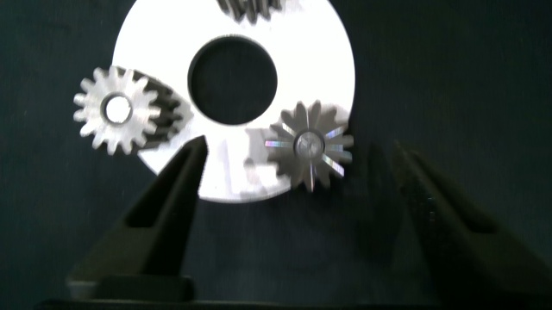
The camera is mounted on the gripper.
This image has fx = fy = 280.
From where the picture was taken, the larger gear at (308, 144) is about 5 inches away.
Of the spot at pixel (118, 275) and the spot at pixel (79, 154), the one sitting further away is the spot at pixel (79, 154).
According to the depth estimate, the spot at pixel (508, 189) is 7 inches from the camera.
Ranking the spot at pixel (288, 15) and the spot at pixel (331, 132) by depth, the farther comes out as the spot at pixel (288, 15).
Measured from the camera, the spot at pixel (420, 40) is 6 inches away.
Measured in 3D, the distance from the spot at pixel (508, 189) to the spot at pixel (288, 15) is 7 inches.
